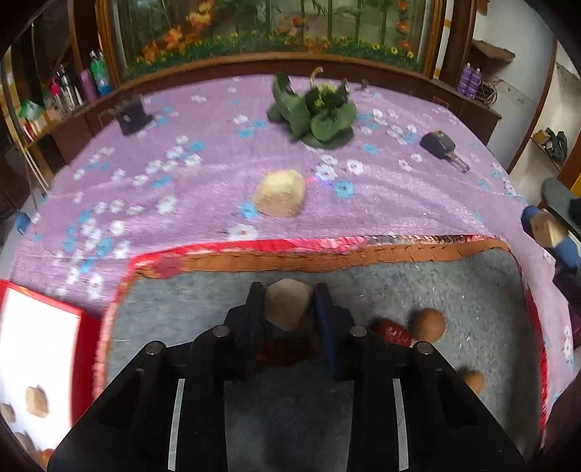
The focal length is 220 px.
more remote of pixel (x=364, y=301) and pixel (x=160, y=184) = pixel (x=160, y=184)
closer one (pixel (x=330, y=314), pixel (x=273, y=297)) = pixel (x=330, y=314)
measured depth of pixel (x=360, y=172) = 229 mm
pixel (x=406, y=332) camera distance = 116 mm
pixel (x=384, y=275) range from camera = 151 mm
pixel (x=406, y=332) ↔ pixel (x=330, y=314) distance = 66 mm
